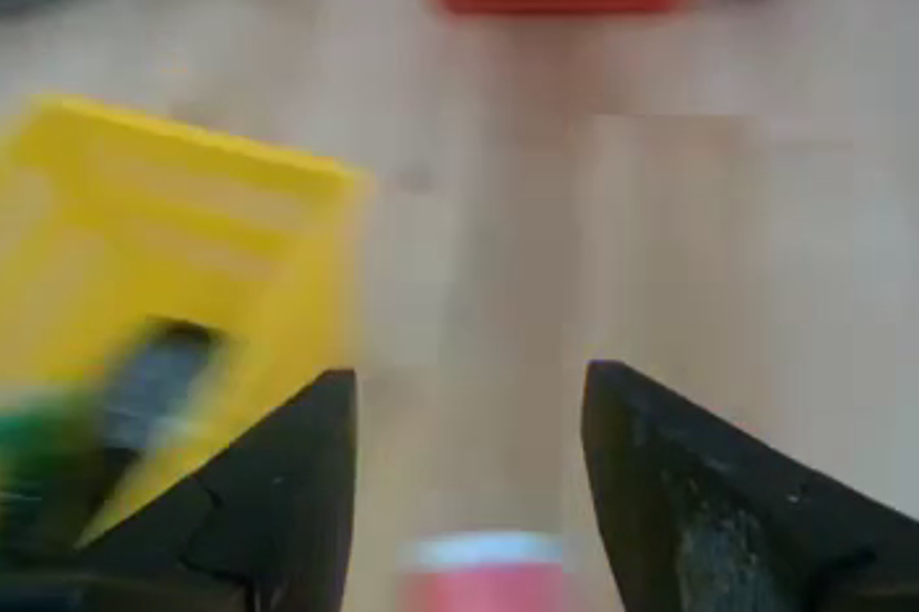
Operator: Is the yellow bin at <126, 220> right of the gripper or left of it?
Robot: left
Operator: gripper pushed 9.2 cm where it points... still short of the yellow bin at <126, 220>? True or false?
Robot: True
